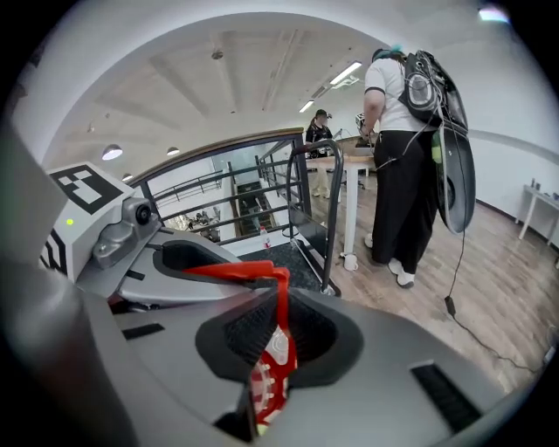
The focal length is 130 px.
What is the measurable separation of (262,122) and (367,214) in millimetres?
6079

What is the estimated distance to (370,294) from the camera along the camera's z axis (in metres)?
0.674

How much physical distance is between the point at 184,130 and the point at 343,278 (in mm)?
7679

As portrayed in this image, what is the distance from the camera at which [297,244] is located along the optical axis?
0.959 m

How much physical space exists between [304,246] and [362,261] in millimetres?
485

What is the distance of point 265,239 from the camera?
108.7 cm

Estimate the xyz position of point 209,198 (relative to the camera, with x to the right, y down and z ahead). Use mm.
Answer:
(-3667, -1336, 6155)

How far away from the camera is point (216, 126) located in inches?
189.09

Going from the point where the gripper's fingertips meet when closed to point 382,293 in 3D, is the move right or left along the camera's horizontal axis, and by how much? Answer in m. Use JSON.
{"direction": "right", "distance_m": 0.636}

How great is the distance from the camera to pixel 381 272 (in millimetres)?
787

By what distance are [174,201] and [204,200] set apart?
1.898 m

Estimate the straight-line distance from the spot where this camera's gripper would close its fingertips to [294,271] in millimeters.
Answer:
708

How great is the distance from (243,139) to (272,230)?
0.750 meters

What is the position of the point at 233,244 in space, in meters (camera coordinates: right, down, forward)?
(-0.454, 0.182, 1.207)

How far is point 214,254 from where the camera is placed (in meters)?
0.127

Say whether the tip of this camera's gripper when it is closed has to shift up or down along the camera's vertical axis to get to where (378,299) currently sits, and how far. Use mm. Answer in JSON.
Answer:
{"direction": "down", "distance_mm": 397}

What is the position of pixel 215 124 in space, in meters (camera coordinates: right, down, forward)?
(-2.981, -4.533, 4.743)

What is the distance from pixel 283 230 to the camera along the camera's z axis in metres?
1.367

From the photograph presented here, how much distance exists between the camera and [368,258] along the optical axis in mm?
934

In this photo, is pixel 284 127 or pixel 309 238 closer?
pixel 309 238

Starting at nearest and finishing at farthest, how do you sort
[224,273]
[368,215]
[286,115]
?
[224,273] → [368,215] → [286,115]

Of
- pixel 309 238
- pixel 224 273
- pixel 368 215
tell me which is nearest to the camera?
pixel 224 273

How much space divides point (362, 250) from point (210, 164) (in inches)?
287.85

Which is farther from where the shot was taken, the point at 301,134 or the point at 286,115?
the point at 286,115

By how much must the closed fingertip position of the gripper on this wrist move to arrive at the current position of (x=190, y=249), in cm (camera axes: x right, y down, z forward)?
(-8.5, -2.8, 1.2)

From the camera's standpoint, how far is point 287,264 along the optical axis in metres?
0.832
